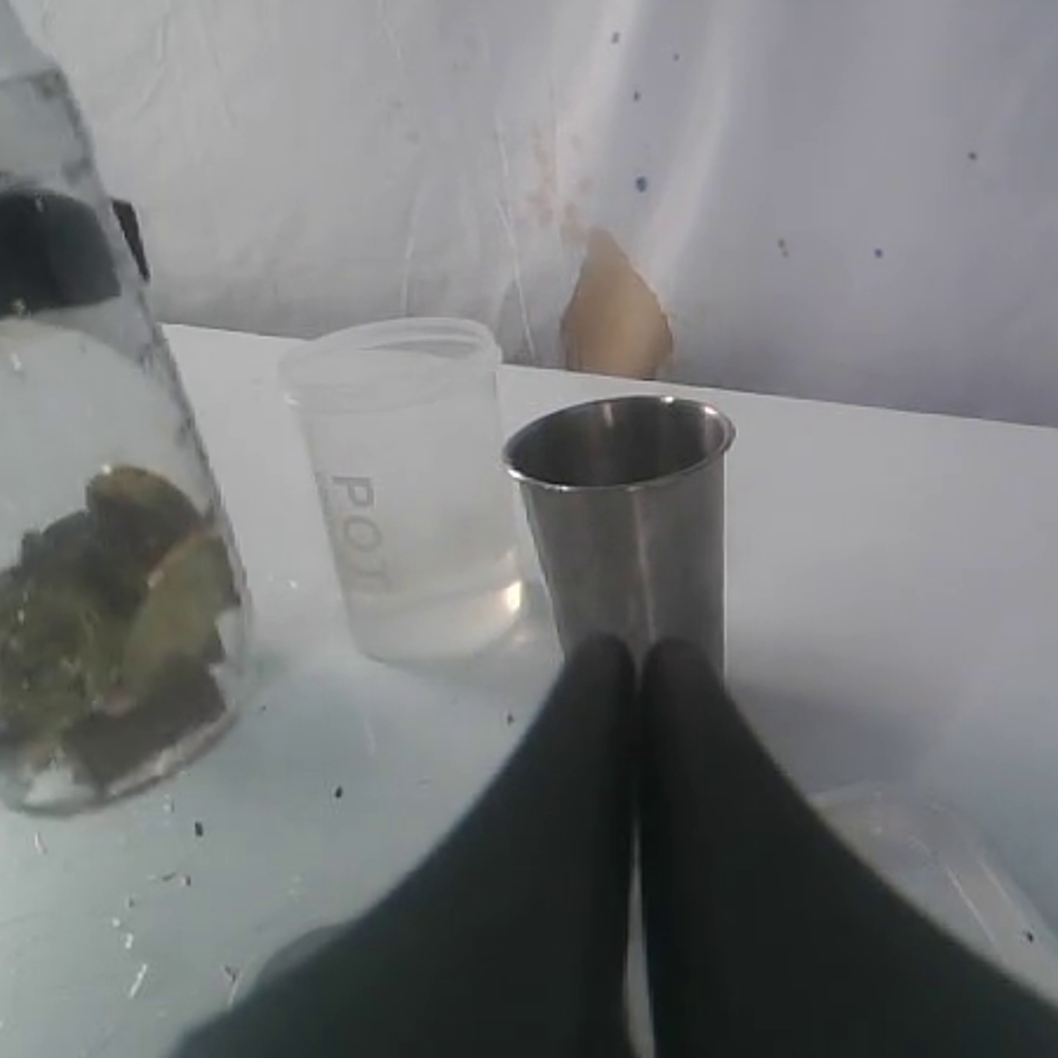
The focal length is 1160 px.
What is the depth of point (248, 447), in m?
0.849
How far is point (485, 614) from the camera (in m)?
0.550
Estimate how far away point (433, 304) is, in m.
1.049
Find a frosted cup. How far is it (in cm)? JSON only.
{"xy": [396, 398], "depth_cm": 49.2}
